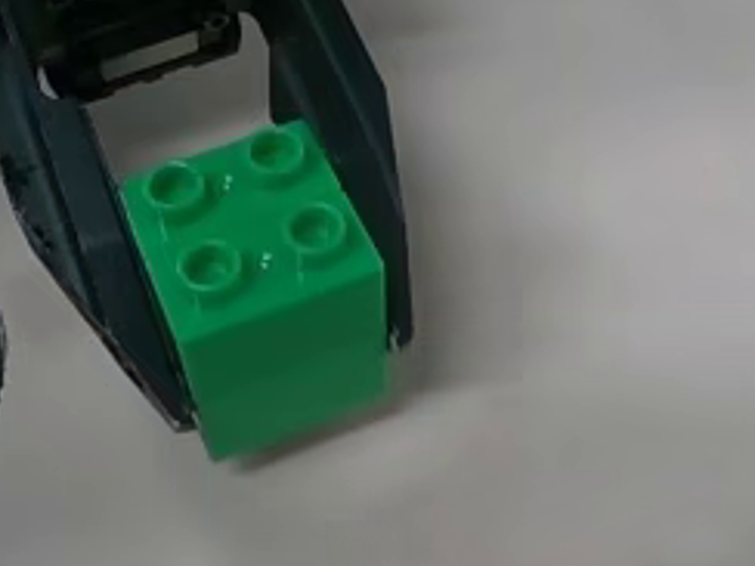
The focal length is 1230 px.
Q: What would the green cube measure tip to tip?
A: approx. 2 in
Q: With the gripper opened to 0.73 in, will the green cube fit between the fingers?
A: no
Q: depth of the green cube
A: approx. 7 in
